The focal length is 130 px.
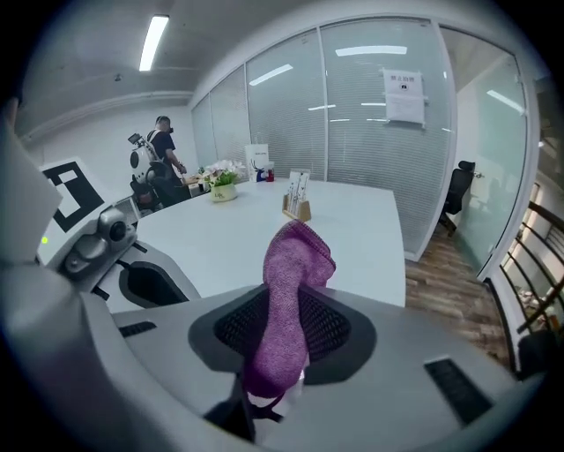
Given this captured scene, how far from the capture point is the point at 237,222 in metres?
0.404

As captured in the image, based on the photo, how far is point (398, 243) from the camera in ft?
0.822

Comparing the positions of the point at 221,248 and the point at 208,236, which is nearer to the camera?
the point at 221,248

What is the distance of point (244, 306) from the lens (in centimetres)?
7.2

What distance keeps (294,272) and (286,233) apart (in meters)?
0.038

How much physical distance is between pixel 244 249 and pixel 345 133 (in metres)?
1.334

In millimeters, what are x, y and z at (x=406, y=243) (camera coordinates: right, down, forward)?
(1235, 206, 1046)

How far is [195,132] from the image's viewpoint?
8.778 ft

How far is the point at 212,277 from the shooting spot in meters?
0.211

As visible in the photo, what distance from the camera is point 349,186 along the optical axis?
0.713m

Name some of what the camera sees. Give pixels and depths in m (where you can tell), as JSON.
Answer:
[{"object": "purple cloth", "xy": [296, 260], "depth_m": 0.115}, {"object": "person", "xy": [163, 141]}]

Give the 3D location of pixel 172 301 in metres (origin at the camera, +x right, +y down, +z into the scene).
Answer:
(-0.112, 0.079, 0.099)

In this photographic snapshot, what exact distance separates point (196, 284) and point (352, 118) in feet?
4.876

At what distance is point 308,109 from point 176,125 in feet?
11.407

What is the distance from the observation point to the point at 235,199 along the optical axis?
61.4cm

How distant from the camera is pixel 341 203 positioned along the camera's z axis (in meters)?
0.483

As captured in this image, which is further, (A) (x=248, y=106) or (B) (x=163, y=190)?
(A) (x=248, y=106)

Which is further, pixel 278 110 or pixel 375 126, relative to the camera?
pixel 278 110
